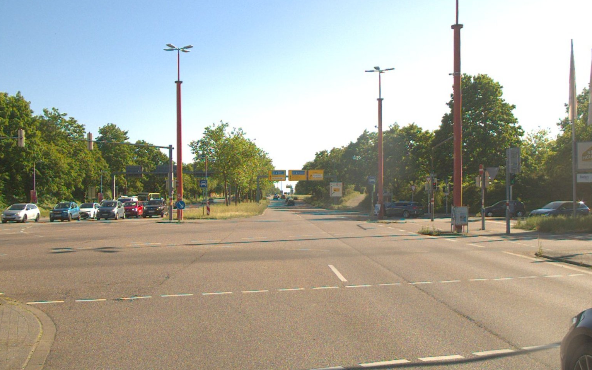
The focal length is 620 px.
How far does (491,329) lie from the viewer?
25.8 ft

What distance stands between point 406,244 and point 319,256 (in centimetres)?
584

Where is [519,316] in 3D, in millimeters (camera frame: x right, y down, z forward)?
(3135, 1756, 8853)

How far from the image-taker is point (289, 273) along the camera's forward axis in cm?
1352

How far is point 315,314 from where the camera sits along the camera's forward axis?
8.75 metres

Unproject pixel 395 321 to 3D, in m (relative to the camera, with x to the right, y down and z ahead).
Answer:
(1.31, 1.72, 8.26)

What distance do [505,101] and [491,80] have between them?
2.57m

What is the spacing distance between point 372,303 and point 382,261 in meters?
6.62

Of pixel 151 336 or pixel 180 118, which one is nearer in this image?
pixel 151 336

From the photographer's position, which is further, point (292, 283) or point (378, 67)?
point (378, 67)

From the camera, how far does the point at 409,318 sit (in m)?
8.53

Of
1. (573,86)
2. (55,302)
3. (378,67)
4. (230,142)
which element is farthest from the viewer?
(230,142)

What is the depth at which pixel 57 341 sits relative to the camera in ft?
22.9

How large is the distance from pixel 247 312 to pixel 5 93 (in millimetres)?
64088

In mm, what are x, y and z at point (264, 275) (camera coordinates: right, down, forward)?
(-663, 1807, 12971)

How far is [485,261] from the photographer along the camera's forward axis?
54.8 feet

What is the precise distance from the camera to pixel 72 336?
7165 mm

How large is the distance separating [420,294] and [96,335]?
562 centimetres

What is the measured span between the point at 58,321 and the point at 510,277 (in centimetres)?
926

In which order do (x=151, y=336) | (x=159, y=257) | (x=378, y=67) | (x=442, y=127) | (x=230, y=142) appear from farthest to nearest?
(x=230, y=142), (x=442, y=127), (x=378, y=67), (x=159, y=257), (x=151, y=336)

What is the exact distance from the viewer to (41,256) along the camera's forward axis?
17.0 m

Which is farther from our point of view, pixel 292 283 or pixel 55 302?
pixel 292 283

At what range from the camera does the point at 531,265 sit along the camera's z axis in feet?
51.4
